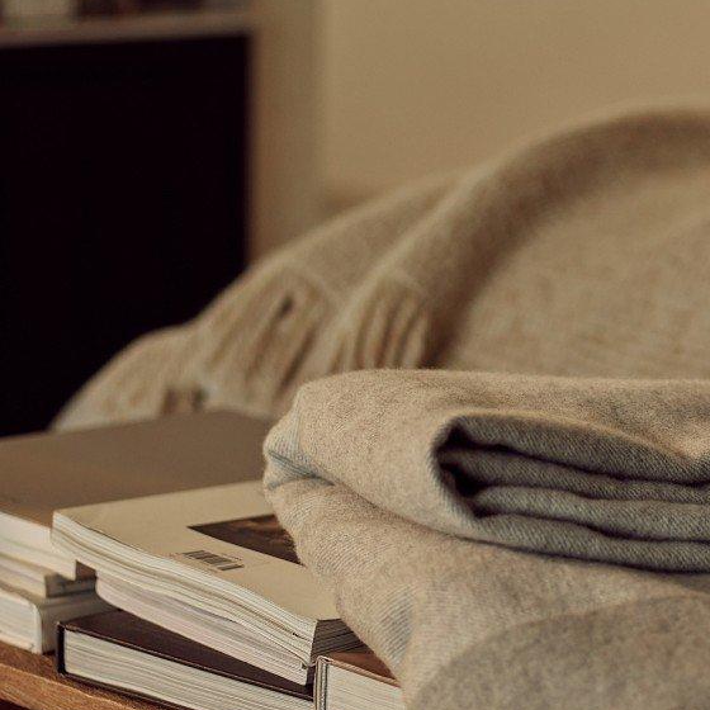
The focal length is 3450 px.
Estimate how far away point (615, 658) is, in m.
2.015
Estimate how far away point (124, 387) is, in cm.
321.9
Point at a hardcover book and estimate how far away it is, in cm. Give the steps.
Location: (208, 573)
Edges: (60, 512), (354, 638)
Size in pixels = √((354 - 60)² + (638 - 512)²) = 320 px
Real size ≈ 21.3 cm
Depth = focal length × real size / size in pixels = 3450 × 21.3 / 320 = 229.6 cm
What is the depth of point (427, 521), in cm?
213.2
